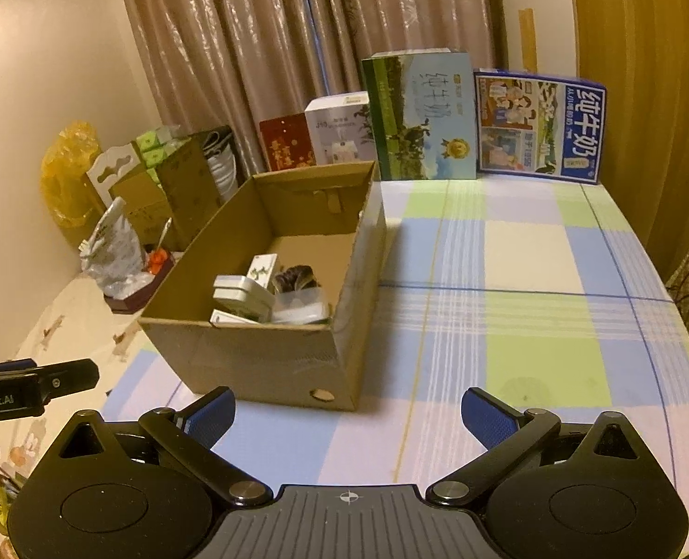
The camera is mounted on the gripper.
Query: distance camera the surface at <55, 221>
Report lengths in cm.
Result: Approx. 121.1 centimetres
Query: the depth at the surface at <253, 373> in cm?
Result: Approx. 31.6 centimetres
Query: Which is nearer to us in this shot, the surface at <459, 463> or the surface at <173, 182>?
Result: The surface at <459, 463>
